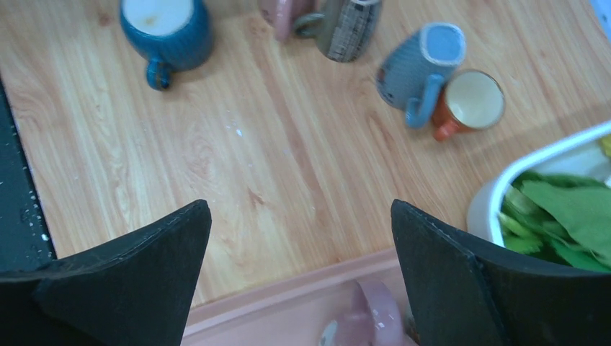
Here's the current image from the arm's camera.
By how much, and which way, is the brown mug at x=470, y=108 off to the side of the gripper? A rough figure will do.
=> right by 18 centimeters
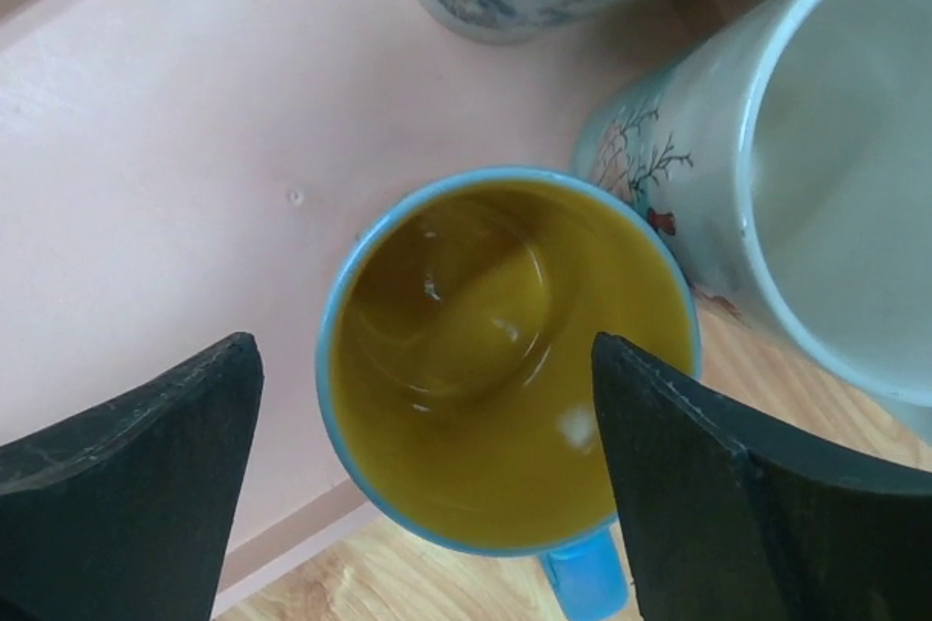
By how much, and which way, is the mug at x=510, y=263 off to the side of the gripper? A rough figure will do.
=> right by 4 centimeters
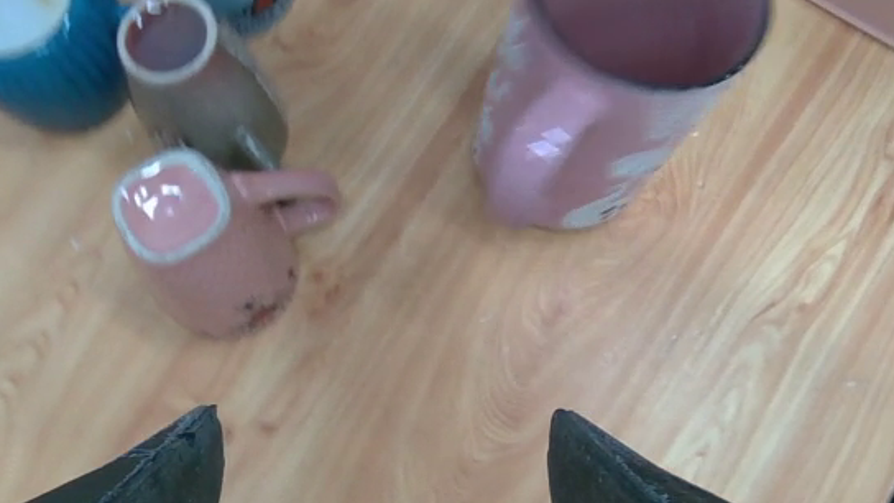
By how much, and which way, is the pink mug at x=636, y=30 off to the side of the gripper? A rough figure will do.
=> right by 10 centimeters
